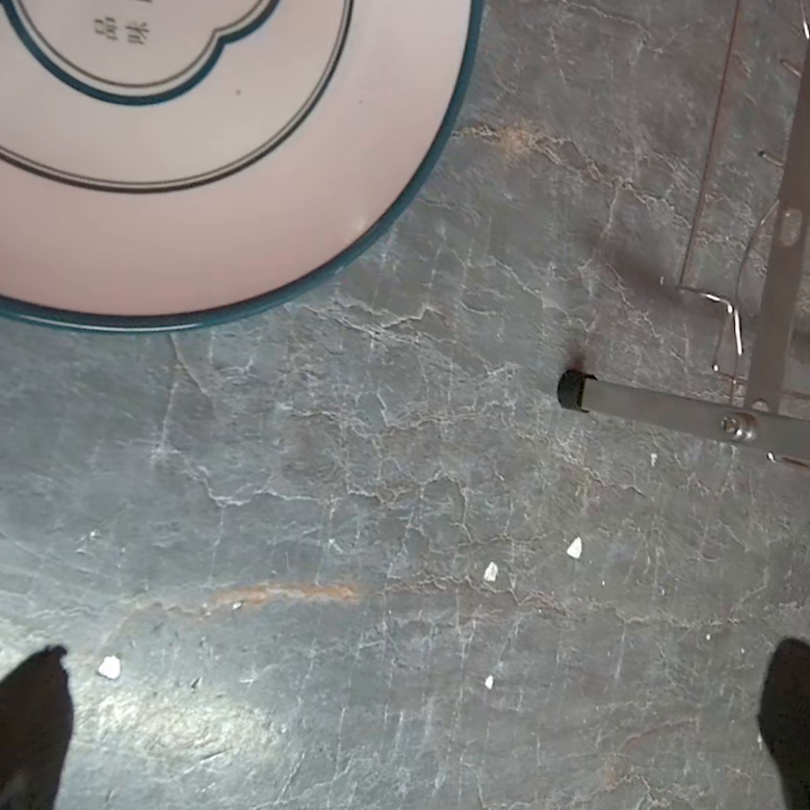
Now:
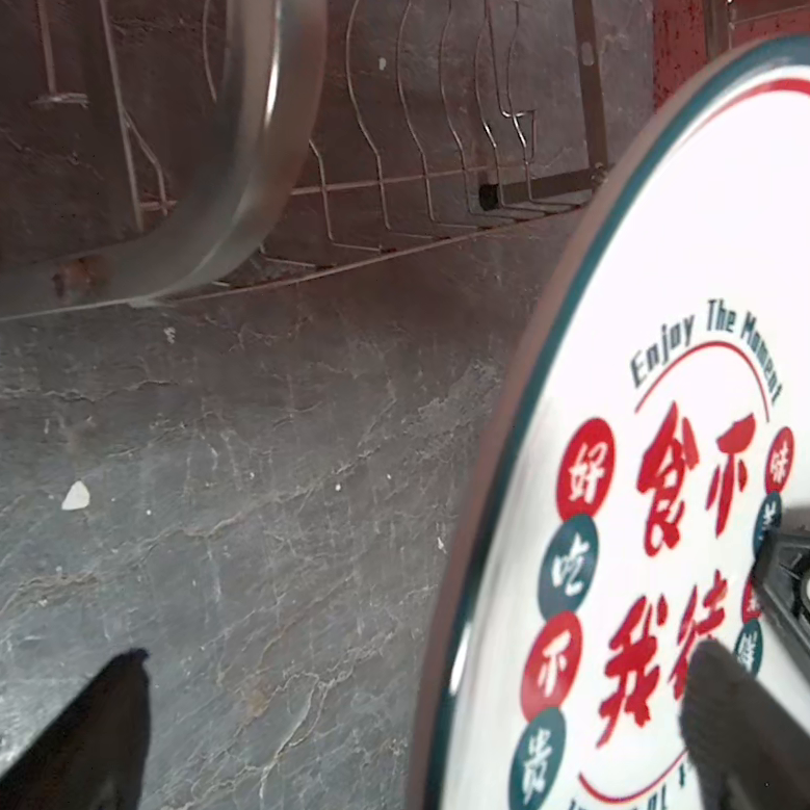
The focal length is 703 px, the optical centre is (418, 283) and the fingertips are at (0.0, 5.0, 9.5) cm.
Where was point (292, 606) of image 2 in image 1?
[653, 716]
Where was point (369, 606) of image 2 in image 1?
[697, 756]
